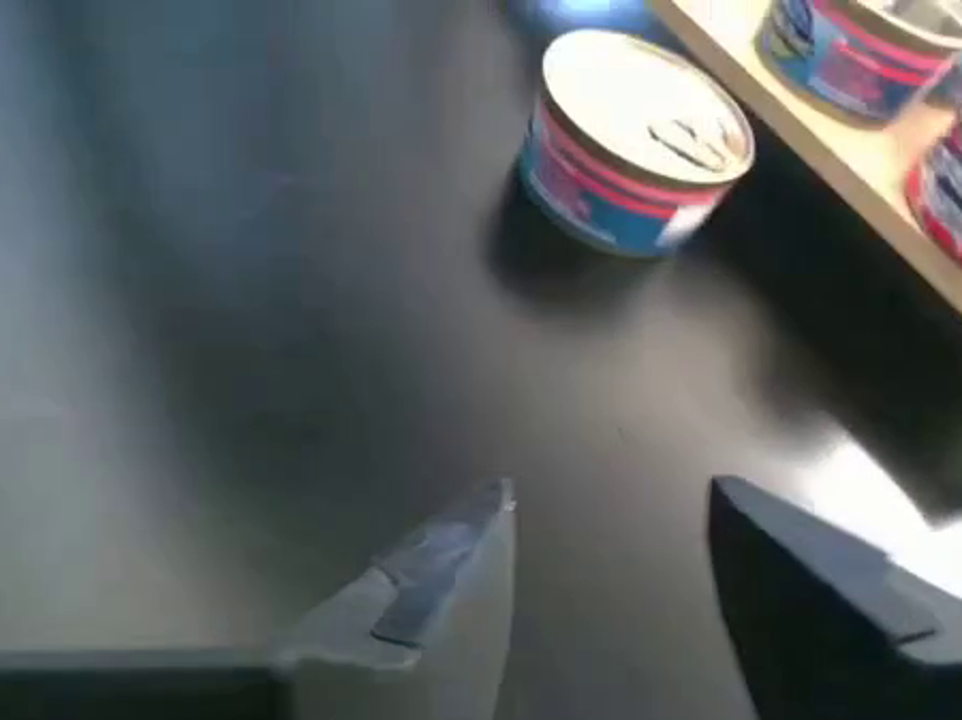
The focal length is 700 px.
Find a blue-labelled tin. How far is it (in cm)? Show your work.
Pixel: (866, 52)
Edges: (766, 60), (950, 60)
Apparent span = 950 − 766 = 184 px
Real span ≈ 7.2 cm
Distance from the camera = focal length × real span ÷ apparent span = 700 × 7.2 ÷ 184 = 27.4 cm
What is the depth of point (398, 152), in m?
0.261
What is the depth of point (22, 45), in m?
0.229
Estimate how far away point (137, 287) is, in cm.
19.2
